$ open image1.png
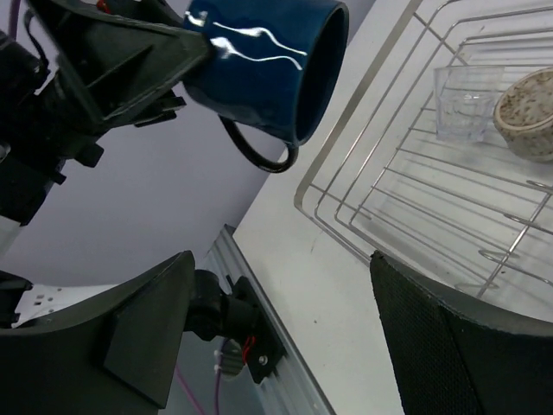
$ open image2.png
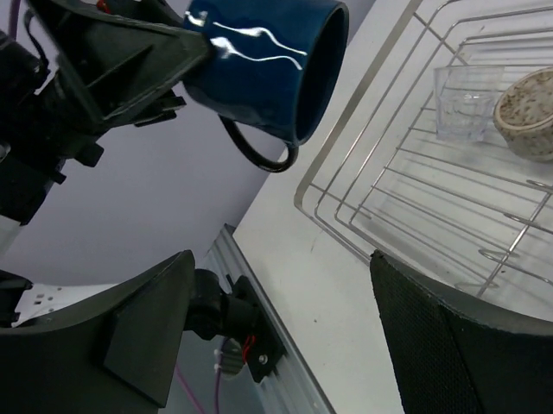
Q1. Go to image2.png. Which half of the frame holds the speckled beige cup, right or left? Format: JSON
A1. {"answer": "right"}

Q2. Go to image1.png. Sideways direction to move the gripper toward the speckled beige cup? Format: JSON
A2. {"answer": "right"}

